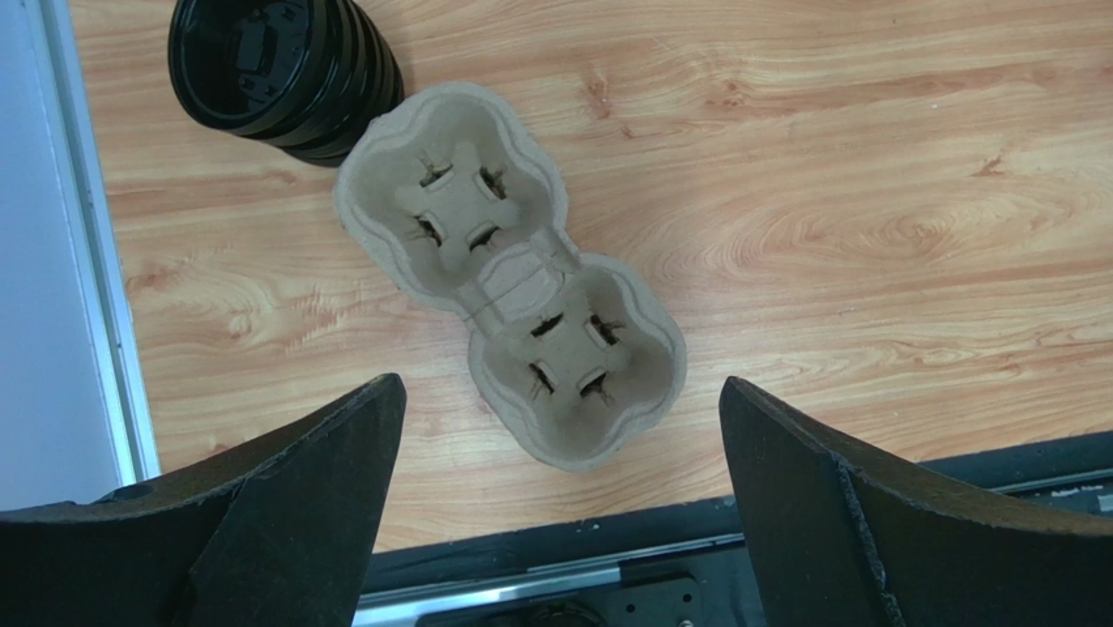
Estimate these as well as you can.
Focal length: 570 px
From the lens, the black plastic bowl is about 25.1 cm away.
